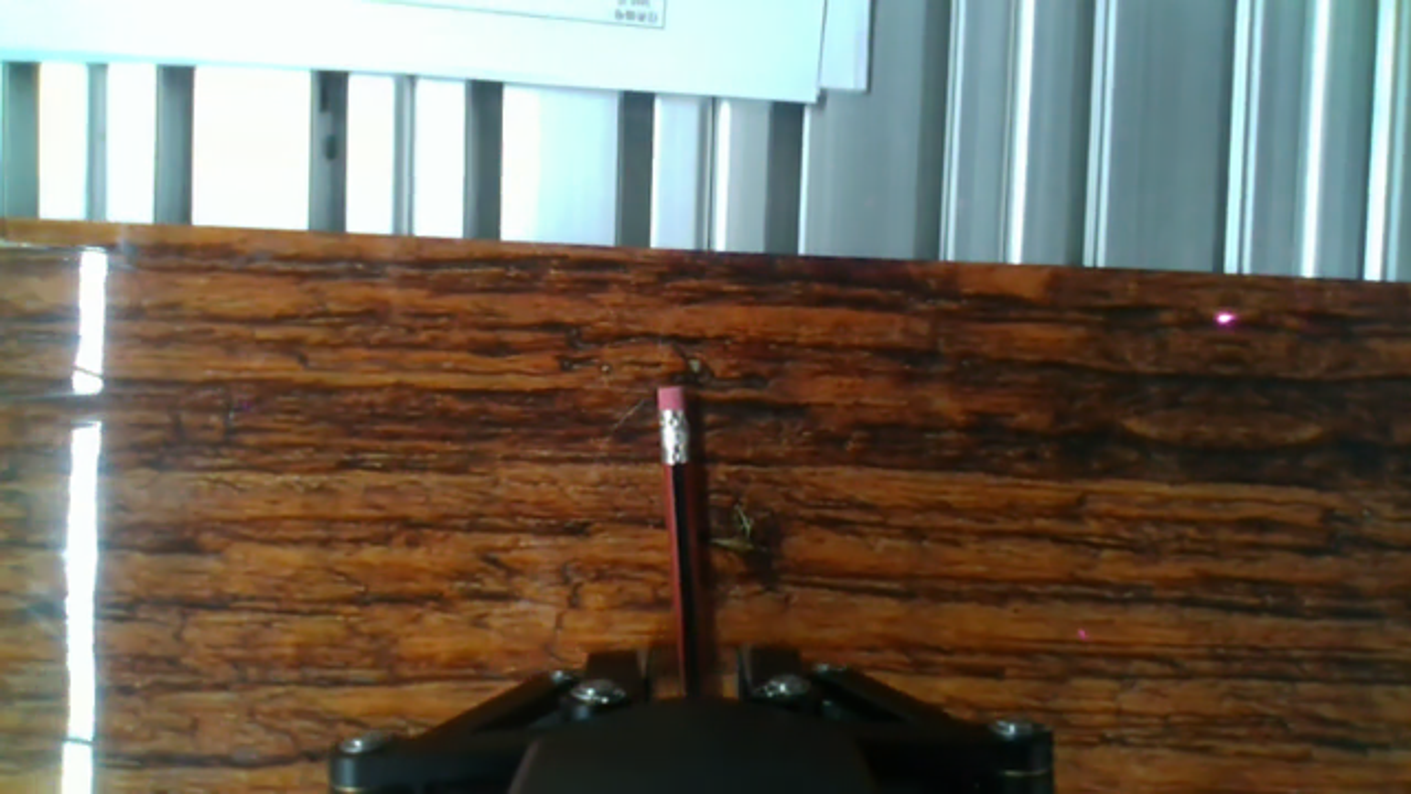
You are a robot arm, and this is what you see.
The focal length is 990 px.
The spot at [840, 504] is 0.000 m above the work surface.
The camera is 0.264 m above the work surface.
